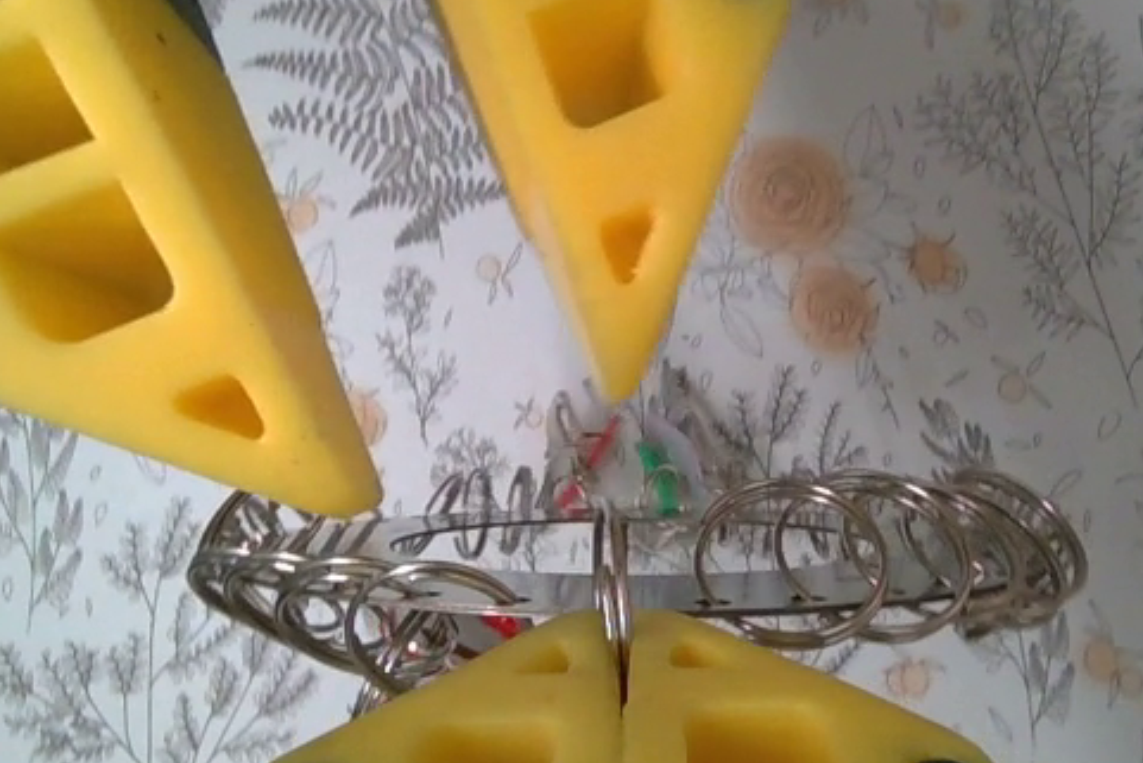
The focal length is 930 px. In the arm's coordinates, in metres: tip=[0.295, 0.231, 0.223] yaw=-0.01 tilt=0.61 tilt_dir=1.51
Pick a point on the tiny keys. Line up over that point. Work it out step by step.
Tiny keys: at (638, 467)
Spot straight below the gripper: (593, 529)
Offset right in the image ≈ 0.015 m
Offset up in the image ≈ 0.019 m
Image right, in the arm's axes = (cos(yaw), sin(yaw)) = (cos(-0.01), sin(-0.01)) = (1.000, -0.010)
Image up, in the arm's axes = (-sin(yaw), cos(yaw)) = (0.010, 1.000)
Move = offset right * image right + offset up * image up = 0.015 * (1.000, -0.010) + 0.019 * (0.010, 1.000) = (0.015, 0.019) m
New position = tip + move = (0.295, 0.231) + (0.015, 0.019) = (0.310, 0.250) m
Length of the move = sqrt(0.015^2 + 0.019^2) = 0.024 m
Lined up to begin with (within 0.02 m)? 0.024 >= 0.02, so no
